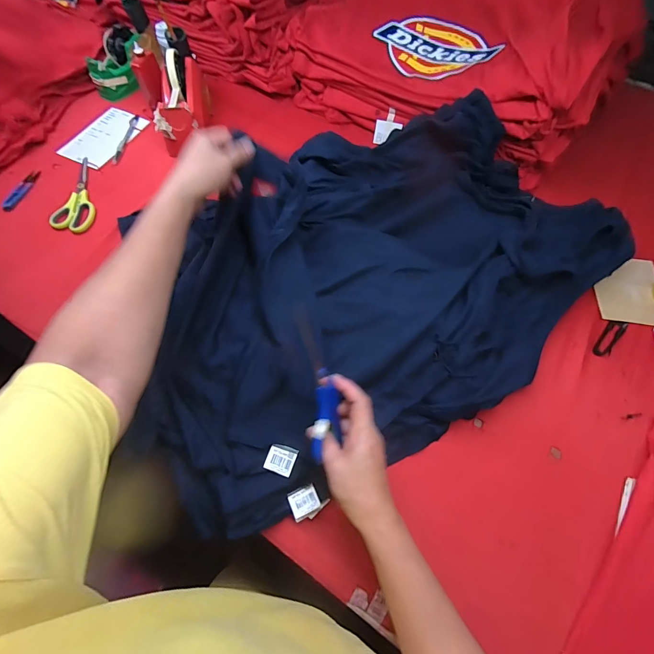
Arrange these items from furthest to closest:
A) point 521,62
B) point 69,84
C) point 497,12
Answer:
1. point 69,84
2. point 497,12
3. point 521,62

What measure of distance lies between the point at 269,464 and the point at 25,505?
25.3 cm

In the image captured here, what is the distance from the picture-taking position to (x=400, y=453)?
0.440 m

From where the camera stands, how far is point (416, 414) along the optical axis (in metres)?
0.438

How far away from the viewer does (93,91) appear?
30.21 inches

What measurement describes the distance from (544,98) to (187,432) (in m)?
0.694

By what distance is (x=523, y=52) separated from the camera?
0.535 meters

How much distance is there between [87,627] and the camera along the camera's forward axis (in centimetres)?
17.8

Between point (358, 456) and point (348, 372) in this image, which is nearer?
point (358, 456)

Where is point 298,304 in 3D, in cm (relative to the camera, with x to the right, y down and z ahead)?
(-3.7, -3.0, 44.5)

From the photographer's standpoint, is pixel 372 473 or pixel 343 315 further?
pixel 343 315

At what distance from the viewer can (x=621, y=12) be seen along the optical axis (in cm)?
53.7

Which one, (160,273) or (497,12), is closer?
(160,273)

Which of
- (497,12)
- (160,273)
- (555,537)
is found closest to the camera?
(160,273)

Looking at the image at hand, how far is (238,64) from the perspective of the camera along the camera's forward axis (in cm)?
75.1

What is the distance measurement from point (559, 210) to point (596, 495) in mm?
402

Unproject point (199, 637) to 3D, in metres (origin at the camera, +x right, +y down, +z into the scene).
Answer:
(-0.081, 0.198, 0.217)

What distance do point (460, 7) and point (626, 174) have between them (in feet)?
1.498

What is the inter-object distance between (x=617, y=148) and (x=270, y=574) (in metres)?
1.017

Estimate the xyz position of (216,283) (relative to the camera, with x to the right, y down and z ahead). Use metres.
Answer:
(-0.147, -0.057, 0.448)

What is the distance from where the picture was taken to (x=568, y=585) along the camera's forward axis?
0.383m

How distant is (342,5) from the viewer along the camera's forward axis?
64.9 centimetres

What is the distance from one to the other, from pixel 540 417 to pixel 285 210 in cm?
44.4
